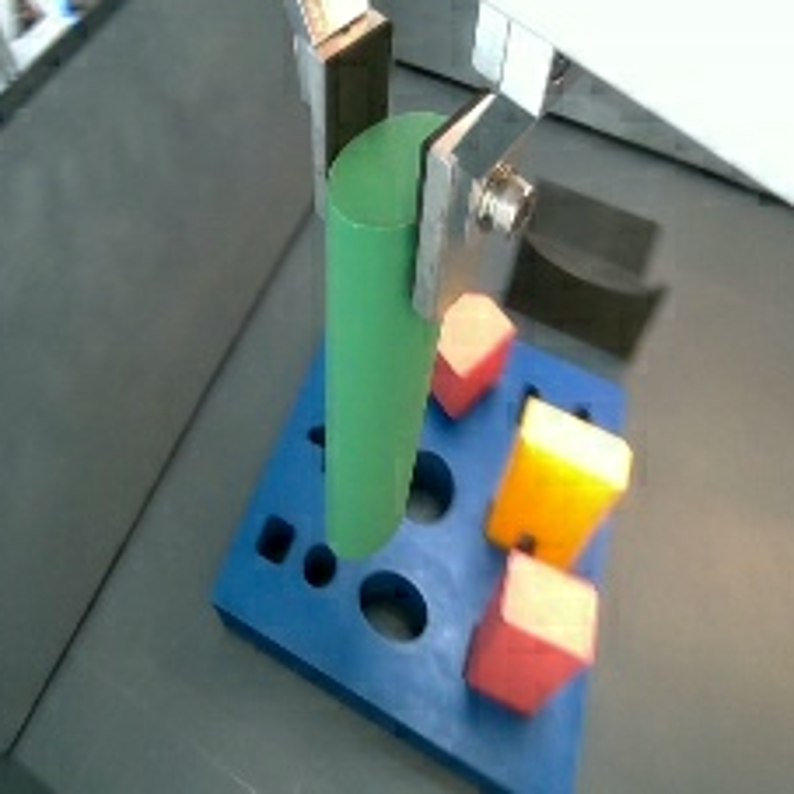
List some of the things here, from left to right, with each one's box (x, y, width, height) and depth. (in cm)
- blue peg board: [213, 343, 413, 451], 38.3 cm
- red block: [430, 294, 88, 122], 37.6 cm
- red block: [465, 553, 133, 161], 24.2 cm
- yellow block: [486, 399, 147, 171], 28.5 cm
- dark gray curved block: [504, 182, 161, 175], 53.0 cm

